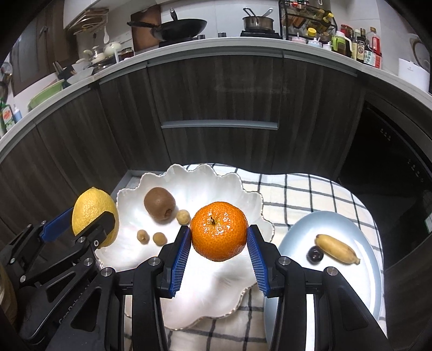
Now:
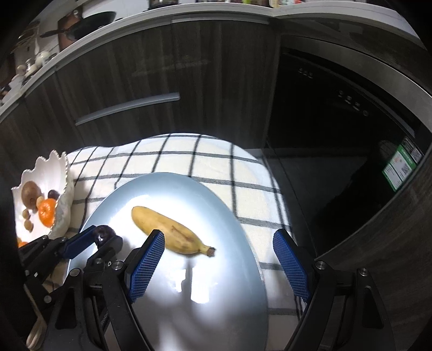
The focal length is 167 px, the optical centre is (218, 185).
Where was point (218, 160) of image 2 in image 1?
[348, 205]
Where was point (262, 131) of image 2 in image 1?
[335, 168]
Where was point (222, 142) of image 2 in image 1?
[345, 190]
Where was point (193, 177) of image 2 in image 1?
[339, 215]
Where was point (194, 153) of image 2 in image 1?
[333, 197]
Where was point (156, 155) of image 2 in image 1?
[308, 193]
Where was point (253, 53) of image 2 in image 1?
[343, 101]
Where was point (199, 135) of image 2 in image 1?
[330, 181]
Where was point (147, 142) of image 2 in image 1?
[294, 179]
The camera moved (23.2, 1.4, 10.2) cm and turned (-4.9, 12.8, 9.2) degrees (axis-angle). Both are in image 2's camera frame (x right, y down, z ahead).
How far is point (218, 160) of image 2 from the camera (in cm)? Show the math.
In image 1: (348, 205)
Lens distortion: too large to triangulate
Depth by eye ≈ 26.2 cm
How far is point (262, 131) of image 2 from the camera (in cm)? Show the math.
In image 1: (335, 168)
Lens distortion: too large to triangulate
Depth by eye ≈ 80.6 cm
